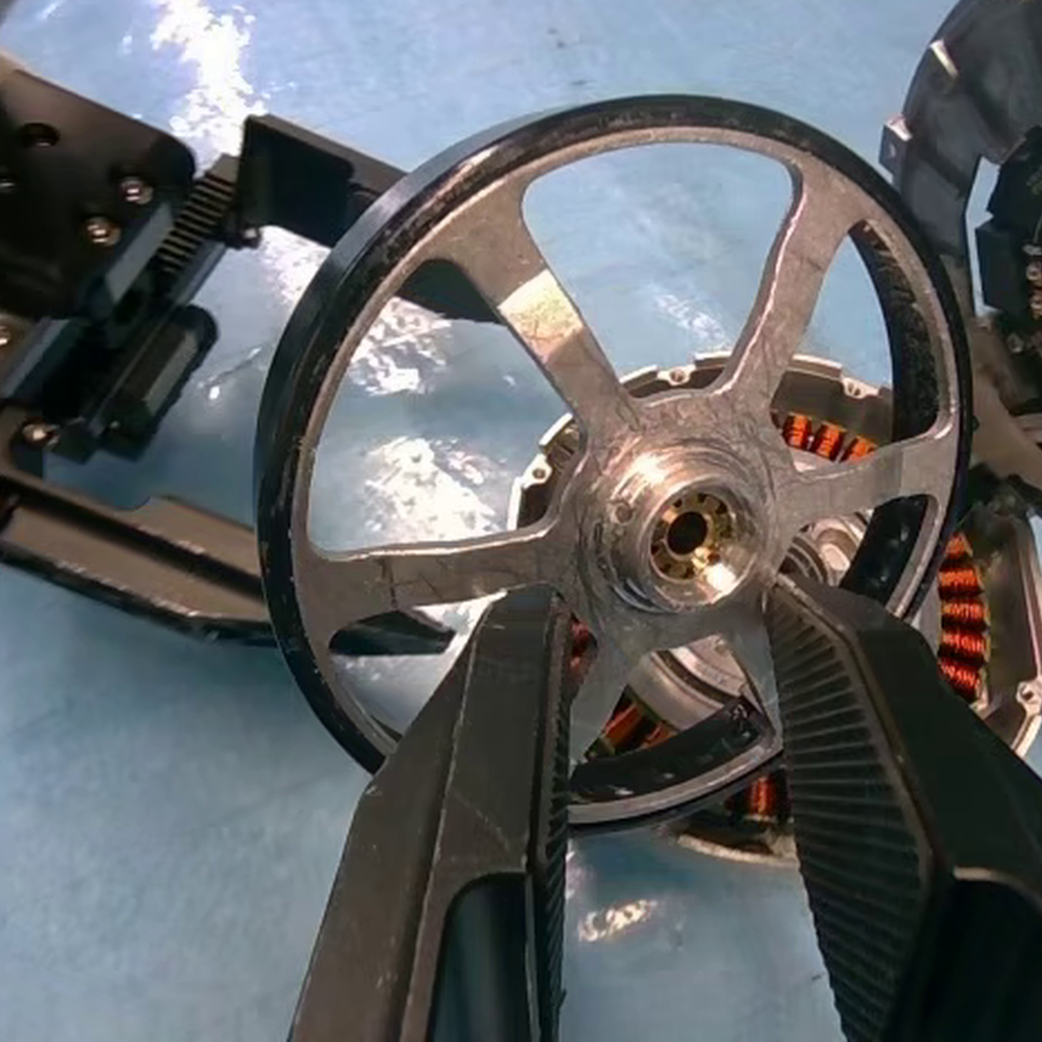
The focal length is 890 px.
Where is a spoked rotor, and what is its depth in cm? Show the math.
Location: (680, 504)
Opposite edges: (613, 101), (613, 819)
Size in pixels = 819 - 101 = 718 px
True size: about 8.6 cm
Depth = focal length * true size / size in pixels = 890 * 8.6 / 718 = 10.7 cm
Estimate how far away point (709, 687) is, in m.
0.127
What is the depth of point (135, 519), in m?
0.133
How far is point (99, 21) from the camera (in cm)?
27.7
